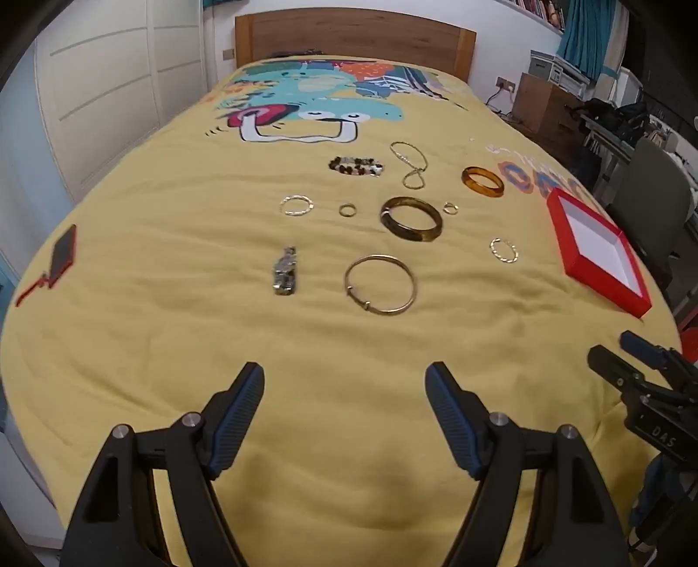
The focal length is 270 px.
camera-to-point (325,233) distance = 11 in.
more distant of point (243,402) / point (221,295) = Point (221,295).
distance camera to point (203,459) = 2 in.
depth of point (168,407) = 7 in.
line length point (396,448) to point (203,459) = 6 in.
camera range to point (396,448) = 6 in.
